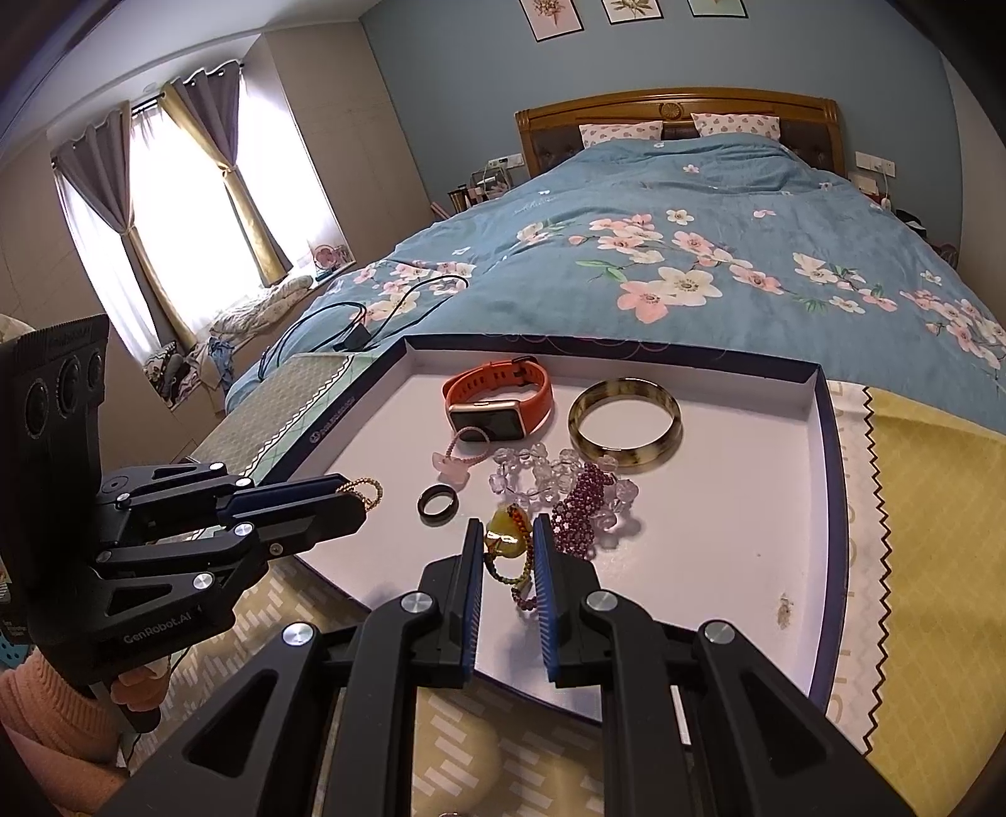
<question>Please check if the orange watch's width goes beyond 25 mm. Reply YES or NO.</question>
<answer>YES</answer>
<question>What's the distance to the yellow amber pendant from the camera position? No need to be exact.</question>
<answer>122 mm</answer>
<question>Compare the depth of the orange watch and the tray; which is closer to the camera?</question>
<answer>The tray</answer>
